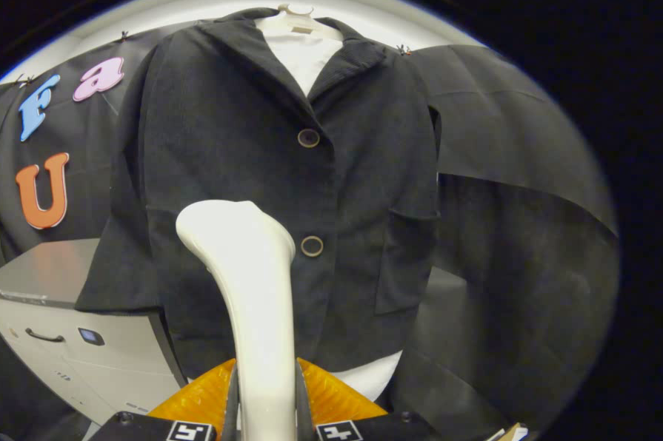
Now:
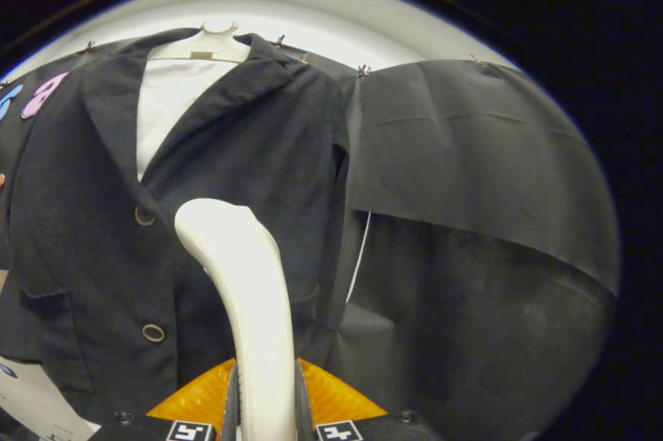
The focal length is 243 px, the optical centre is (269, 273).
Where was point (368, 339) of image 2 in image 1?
[443, 299]
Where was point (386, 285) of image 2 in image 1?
[460, 244]
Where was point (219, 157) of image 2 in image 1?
[345, 112]
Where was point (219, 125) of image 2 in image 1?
[340, 89]
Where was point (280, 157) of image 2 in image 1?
[386, 115]
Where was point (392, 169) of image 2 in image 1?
[457, 135]
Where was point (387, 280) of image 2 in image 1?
[461, 239]
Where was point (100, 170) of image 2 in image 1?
[250, 114]
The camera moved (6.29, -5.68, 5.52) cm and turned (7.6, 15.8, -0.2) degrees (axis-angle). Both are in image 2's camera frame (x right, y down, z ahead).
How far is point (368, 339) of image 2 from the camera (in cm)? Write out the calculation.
In image 1: (443, 299)
Lens distortion: too large to triangulate
Depth ≈ 72.6 cm
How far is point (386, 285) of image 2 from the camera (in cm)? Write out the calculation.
In image 1: (460, 244)
Lens distortion: too large to triangulate
Depth ≈ 68.2 cm
